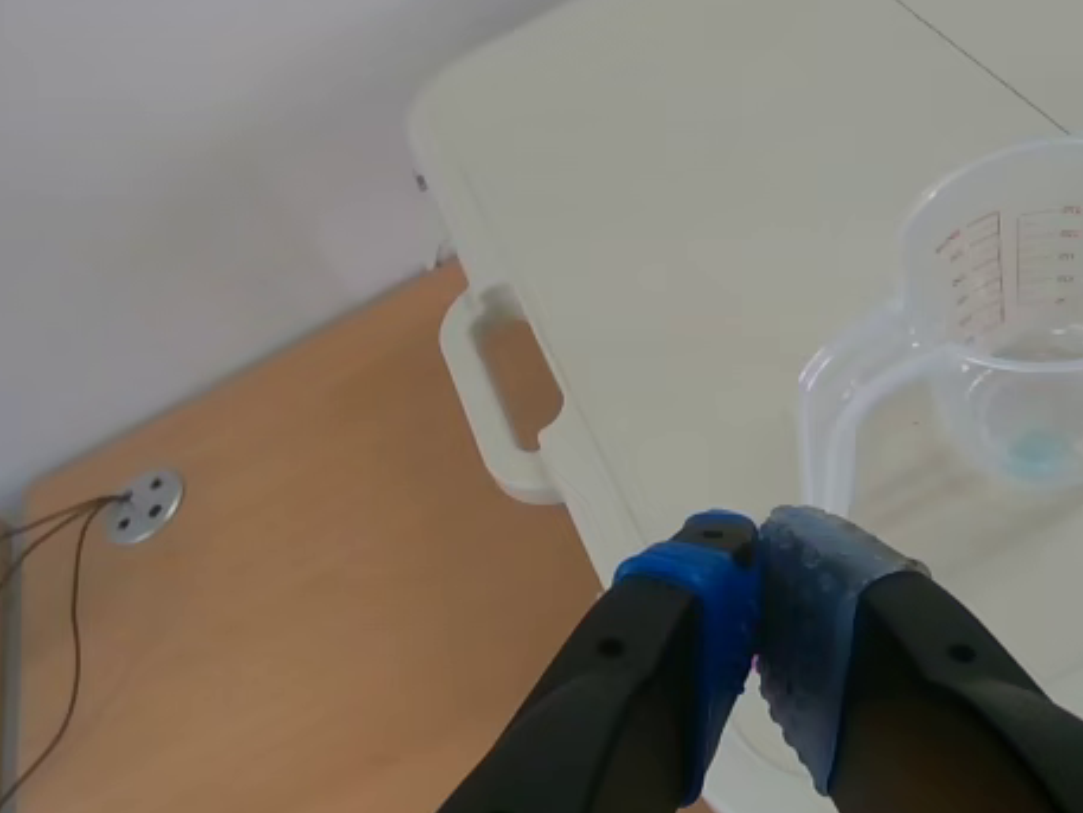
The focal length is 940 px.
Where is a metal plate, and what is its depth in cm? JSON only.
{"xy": [136, 517], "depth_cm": 76.8}
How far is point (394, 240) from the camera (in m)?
0.813
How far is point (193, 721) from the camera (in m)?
0.645
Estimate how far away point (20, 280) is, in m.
0.705
